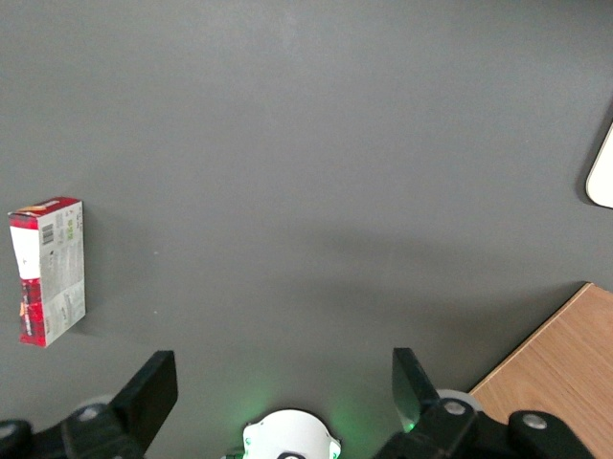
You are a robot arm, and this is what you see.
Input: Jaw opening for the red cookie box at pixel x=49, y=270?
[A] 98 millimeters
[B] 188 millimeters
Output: A
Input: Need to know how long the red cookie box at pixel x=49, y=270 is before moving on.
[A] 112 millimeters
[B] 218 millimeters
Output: B
